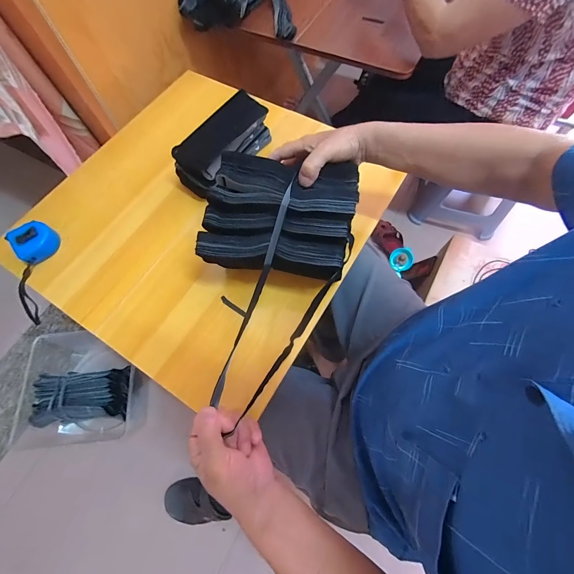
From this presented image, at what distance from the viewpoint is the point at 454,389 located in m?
0.258

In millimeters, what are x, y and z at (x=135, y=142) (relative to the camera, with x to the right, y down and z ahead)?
(-305, -290, 582)

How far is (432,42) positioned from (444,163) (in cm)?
38.4

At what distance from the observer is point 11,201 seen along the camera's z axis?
4.328ft

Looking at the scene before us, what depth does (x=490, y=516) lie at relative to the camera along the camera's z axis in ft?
0.593

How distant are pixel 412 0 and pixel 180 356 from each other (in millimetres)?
771

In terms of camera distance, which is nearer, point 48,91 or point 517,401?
point 517,401

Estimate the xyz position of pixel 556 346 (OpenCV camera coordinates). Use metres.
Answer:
(0.183, 0.041, 0.197)

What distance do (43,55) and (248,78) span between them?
647 mm

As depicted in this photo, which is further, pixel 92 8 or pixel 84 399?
pixel 84 399

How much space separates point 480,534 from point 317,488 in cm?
31.5

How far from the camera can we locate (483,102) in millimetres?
662

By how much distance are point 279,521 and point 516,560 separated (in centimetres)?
21.5

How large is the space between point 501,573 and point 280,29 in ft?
3.052

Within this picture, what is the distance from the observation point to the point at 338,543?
1.002 feet

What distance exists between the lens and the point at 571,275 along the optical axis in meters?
0.222

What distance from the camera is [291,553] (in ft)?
0.934

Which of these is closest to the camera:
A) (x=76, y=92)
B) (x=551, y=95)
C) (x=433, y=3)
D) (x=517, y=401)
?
(x=517, y=401)

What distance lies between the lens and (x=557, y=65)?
0.561m

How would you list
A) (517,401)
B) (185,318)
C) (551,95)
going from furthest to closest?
(551,95) → (185,318) → (517,401)

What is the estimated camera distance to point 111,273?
51.3 centimetres

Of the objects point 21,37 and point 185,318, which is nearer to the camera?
point 185,318

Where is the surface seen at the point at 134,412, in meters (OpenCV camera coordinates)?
(-0.443, 0.364, 0.841)
